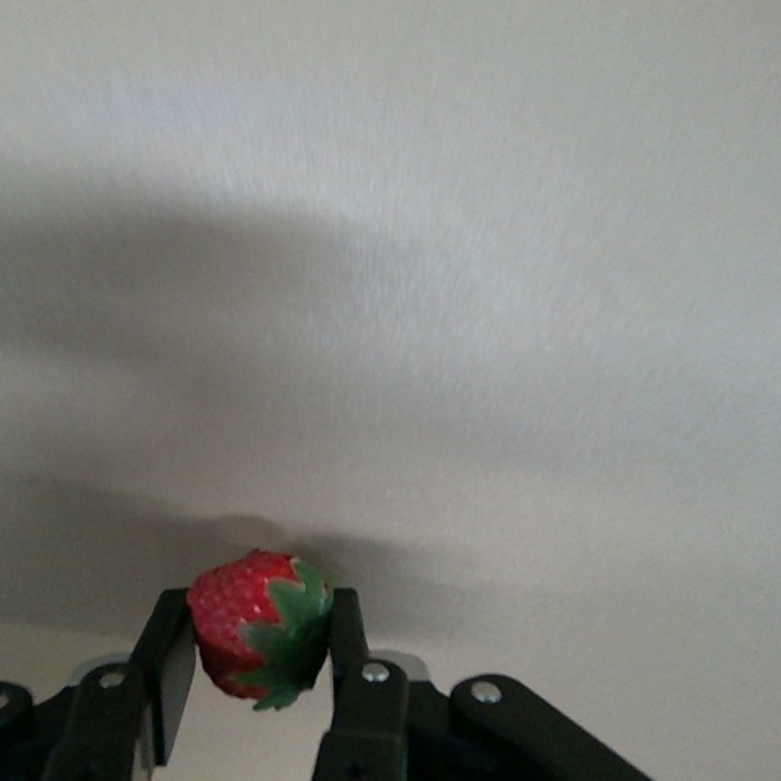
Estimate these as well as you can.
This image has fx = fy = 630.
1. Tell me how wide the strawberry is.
~2.9 centimeters.
